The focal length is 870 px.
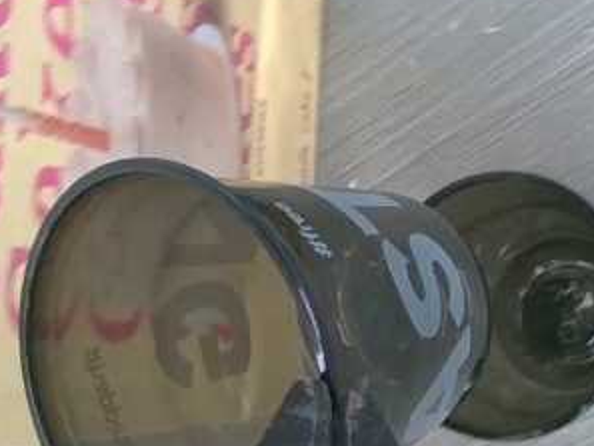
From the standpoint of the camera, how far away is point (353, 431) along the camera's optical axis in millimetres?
117

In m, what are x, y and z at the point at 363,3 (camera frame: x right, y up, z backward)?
(0.033, 0.105, -0.429)

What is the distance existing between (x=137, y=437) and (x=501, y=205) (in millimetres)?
217

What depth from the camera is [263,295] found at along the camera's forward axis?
19.7 centimetres

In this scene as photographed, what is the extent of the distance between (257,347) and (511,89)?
0.750ft

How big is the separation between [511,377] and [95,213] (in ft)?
0.743

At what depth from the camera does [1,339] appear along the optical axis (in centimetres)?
25.9

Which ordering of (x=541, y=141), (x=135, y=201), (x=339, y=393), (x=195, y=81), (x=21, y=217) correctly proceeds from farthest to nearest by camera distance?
(x=541, y=141), (x=195, y=81), (x=21, y=217), (x=135, y=201), (x=339, y=393)

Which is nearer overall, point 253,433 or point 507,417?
point 253,433

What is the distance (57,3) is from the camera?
0.284 m

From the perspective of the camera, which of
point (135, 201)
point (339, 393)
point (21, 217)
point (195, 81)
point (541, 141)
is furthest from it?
point (541, 141)

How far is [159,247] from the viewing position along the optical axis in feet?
0.642

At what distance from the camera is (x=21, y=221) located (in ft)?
0.874

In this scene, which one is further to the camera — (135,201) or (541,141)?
(541,141)

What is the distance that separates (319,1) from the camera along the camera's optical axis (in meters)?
0.438

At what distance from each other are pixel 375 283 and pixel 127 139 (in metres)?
0.167

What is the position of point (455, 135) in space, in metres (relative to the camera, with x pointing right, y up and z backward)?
(0.072, 0.039, -0.394)

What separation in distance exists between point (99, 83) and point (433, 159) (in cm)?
16.4

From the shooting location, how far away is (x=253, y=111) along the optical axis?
0.385 meters

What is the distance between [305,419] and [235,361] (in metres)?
0.079

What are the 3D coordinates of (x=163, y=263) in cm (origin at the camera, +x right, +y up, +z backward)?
(-3.0, -0.9, -19.9)

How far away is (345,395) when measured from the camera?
0.455ft

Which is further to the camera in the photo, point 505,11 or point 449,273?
point 505,11
